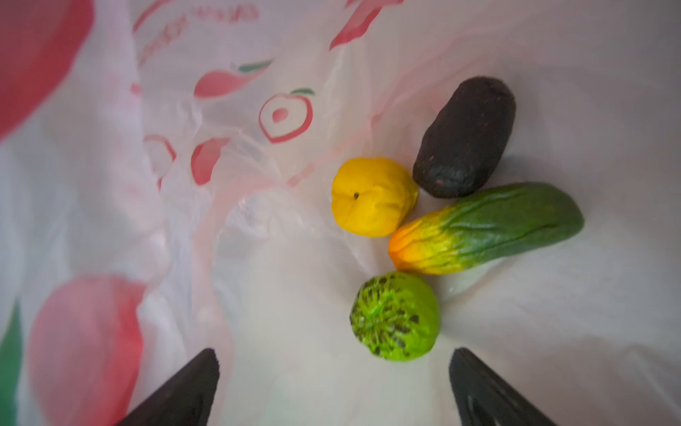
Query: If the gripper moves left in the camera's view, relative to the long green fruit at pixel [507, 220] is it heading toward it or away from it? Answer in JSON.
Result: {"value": "away from it"}
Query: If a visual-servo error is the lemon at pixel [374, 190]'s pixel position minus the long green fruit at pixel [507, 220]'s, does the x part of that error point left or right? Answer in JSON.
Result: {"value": "left"}
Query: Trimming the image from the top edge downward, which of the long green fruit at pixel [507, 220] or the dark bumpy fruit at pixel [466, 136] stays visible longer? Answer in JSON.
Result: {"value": "the long green fruit"}
